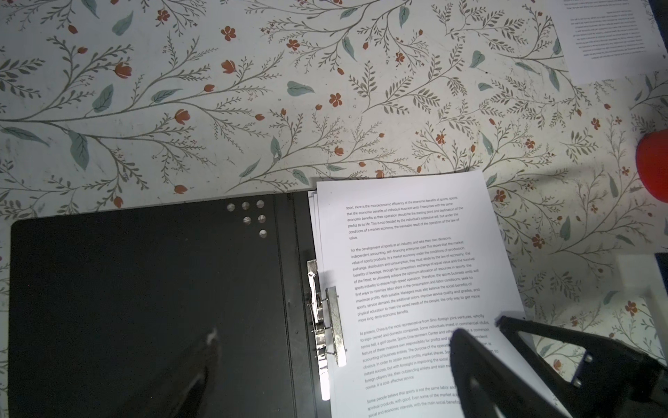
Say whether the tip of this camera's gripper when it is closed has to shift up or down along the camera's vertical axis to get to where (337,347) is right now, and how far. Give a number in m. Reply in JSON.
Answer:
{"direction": "down", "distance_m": 0.081}

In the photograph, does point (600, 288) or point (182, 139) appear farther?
point (600, 288)

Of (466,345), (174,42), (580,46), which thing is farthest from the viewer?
(580,46)

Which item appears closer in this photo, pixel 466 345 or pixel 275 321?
pixel 466 345

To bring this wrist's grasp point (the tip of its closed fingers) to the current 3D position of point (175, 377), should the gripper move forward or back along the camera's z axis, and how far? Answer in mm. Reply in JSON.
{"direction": "back", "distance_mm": 25}

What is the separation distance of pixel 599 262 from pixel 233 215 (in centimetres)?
48.1

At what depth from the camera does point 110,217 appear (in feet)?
0.75

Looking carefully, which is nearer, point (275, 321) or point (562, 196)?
point (275, 321)

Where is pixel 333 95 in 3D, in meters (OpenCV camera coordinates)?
(-0.001, -0.129, 0.286)

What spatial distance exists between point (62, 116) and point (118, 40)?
0.09 metres

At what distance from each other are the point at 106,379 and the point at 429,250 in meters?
0.34

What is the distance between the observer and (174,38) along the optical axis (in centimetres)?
26.1

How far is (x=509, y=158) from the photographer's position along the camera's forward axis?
1.047 feet

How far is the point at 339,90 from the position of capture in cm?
28.8

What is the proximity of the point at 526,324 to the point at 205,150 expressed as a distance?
0.37m

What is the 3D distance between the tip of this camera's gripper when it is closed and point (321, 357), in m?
0.17

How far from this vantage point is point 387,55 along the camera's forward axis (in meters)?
0.31

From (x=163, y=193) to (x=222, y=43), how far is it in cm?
17.2

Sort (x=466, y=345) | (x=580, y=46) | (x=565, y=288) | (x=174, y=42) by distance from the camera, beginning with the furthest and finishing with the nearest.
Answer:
(x=580, y=46), (x=565, y=288), (x=174, y=42), (x=466, y=345)

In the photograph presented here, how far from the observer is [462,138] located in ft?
1.02

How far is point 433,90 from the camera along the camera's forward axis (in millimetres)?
312

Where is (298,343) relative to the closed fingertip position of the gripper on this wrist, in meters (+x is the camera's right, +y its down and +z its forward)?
(-0.036, 0.079, 0.147)

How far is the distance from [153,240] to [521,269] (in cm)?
42.6

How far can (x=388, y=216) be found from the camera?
27.6cm

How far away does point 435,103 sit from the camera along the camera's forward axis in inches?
12.20

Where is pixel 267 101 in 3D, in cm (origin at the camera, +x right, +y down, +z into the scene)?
(-7.7, -11.5, 27.1)

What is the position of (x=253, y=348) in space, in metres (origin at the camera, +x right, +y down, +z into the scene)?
(-0.081, 0.130, 0.233)
